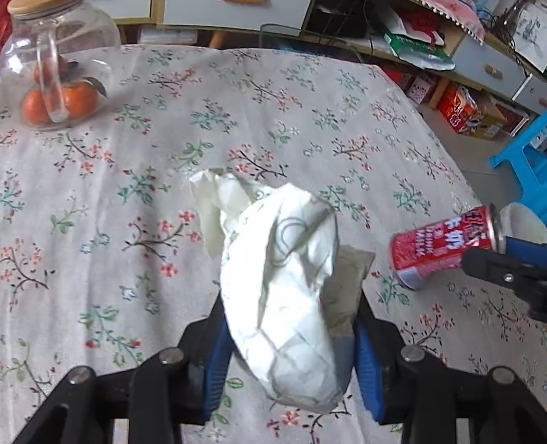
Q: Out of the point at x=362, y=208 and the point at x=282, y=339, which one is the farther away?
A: The point at x=362, y=208
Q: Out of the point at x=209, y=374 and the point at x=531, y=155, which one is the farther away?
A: The point at x=531, y=155
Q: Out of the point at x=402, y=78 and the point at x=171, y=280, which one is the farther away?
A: The point at x=402, y=78
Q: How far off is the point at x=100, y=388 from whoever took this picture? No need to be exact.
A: About 0.07 meters
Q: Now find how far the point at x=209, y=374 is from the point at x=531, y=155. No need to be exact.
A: About 1.48 meters
